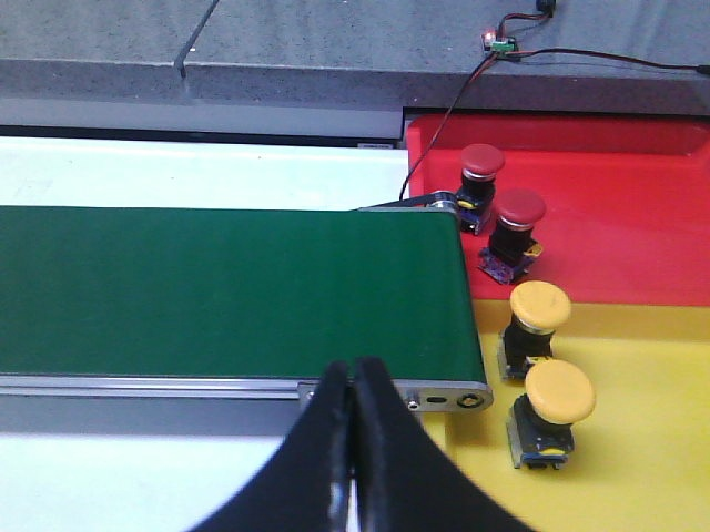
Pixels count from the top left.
1. Checking: how far is the surface at column 699, row 43 from my camera right now?
roughly 56.8 centimeters
2. Say whether the surface at column 515, row 379 sits closer to the lens than the surface at column 320, row 164 does. (Y/N)
Y
3. Tell me how far into the scene the surface at column 409, row 474 sits, measured from the camera.
roughly 7.2 centimeters
4. What distance is the surface at column 646, row 303 from the camera at?
roughly 40.3 centimeters
5. From the camera's point of view, is the surface at column 34, row 29 or the surface at column 658, row 456 farther away?
the surface at column 34, row 29
